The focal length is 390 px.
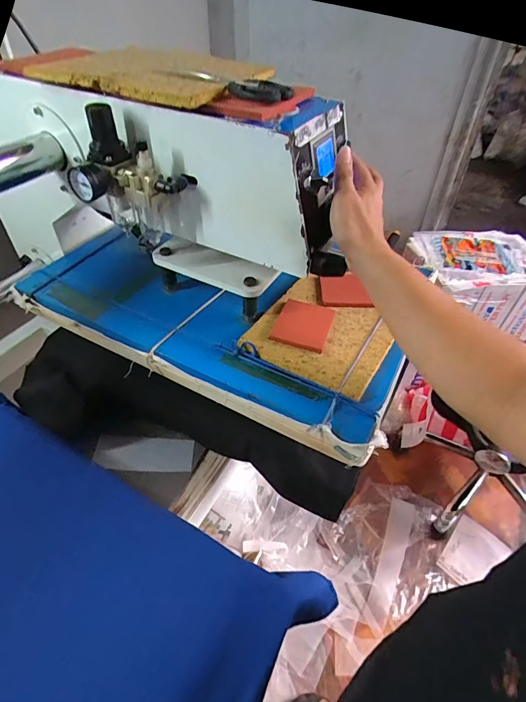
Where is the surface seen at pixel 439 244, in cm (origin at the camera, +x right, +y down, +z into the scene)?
(67.5, -40.6, 149.0)

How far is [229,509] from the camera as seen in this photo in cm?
96.7

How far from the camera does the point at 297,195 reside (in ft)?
1.398

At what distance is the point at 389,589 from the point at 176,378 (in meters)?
1.125

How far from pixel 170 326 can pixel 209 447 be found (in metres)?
0.213

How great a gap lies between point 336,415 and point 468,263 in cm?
122.4

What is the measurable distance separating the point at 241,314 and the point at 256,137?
0.810 feet

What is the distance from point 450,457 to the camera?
1.538 m

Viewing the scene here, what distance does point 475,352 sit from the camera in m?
0.387

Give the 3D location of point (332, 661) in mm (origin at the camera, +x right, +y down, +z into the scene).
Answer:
(199, 887, 1113)

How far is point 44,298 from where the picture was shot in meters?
0.625

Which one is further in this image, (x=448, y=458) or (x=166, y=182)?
(x=448, y=458)

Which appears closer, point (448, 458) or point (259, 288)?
point (259, 288)

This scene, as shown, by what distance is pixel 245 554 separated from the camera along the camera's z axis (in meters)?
0.973

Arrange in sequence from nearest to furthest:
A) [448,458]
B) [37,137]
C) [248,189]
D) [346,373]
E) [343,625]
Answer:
[248,189] → [346,373] → [37,137] → [343,625] → [448,458]

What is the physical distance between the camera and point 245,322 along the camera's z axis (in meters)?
0.584

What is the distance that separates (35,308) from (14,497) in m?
0.300

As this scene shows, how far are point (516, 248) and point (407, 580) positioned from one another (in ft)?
4.143

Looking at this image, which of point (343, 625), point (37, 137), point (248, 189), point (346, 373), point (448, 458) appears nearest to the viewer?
point (248, 189)

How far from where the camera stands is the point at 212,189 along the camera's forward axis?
47.5cm

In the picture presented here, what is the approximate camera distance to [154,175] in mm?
465

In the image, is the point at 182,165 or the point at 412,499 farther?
the point at 412,499

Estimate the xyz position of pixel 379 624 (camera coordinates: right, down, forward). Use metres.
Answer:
(0.350, 0.821, 1.172)
